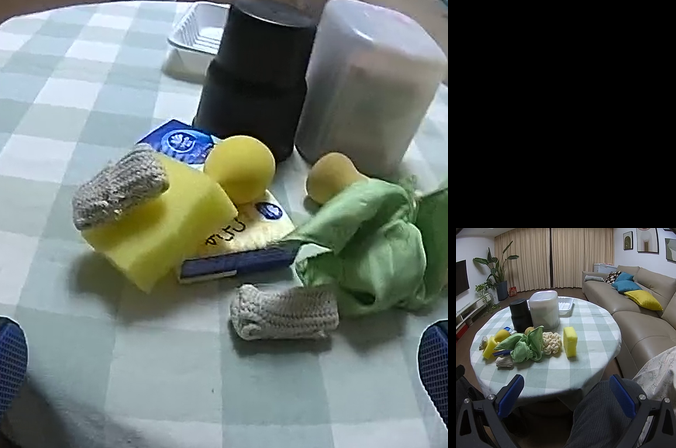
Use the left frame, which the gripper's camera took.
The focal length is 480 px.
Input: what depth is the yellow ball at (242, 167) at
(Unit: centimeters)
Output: about 26.8 centimeters
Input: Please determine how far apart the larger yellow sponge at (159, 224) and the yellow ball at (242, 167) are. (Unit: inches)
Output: about 2.4 inches
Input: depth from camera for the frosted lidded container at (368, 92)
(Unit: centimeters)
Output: about 34.5 centimeters
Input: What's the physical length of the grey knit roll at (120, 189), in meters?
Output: about 0.052 meters
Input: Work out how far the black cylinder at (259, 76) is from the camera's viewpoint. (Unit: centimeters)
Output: about 34.1 centimeters
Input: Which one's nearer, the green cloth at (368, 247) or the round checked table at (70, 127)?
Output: the green cloth
